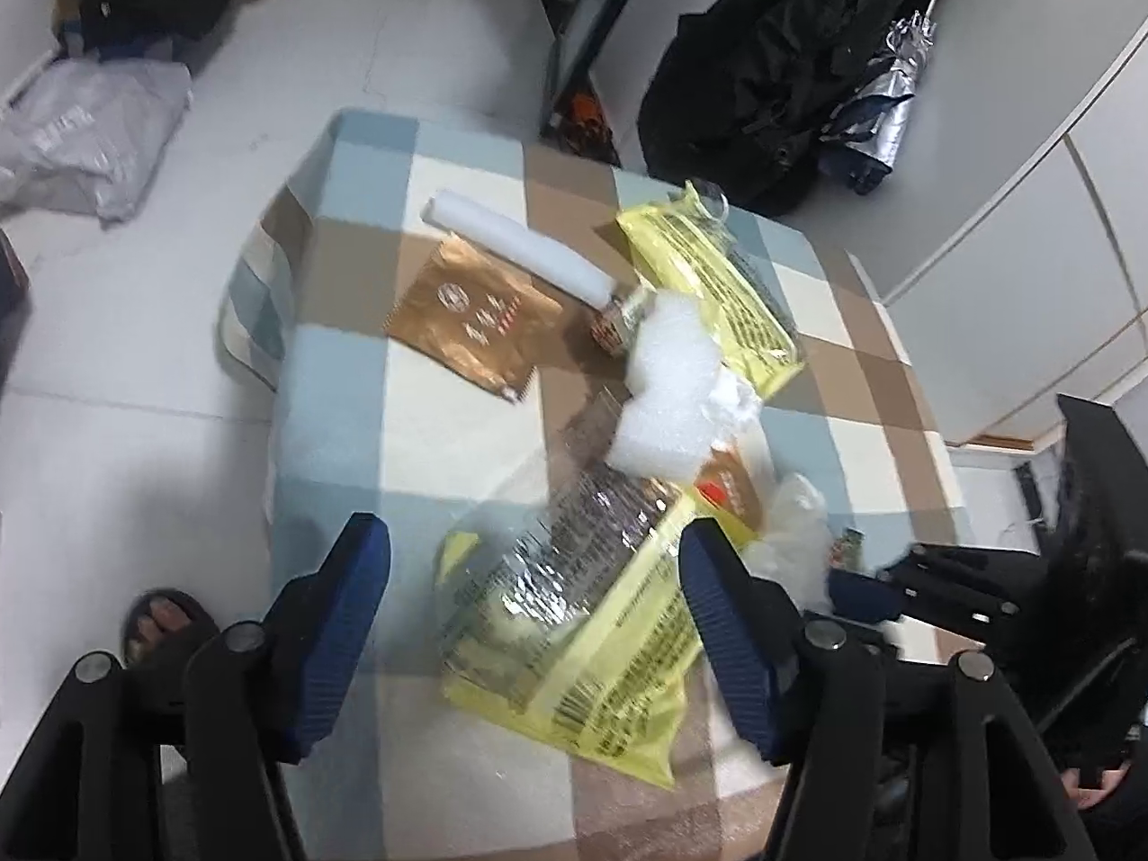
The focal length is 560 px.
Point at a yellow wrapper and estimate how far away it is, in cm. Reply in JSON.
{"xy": [677, 246], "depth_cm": 27.8}
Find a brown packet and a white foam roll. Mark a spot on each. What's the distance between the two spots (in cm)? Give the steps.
Brown packet: at (473, 315), depth ~ 22.3 cm
White foam roll: at (538, 254), depth ~ 25.0 cm
Gap across the image ~ 4.2 cm
Depth gap = 25.0 - 22.3 = 2.7 cm
Distance = sqrt(gap across the image**2 + depth gap**2) = sqrt(4.2**2 + 2.7**2) = 5.0 cm
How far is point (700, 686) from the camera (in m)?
0.183
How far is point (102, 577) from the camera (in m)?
0.422
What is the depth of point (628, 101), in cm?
99.3
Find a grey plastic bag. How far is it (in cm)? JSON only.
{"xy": [83, 139], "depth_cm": 51.5}
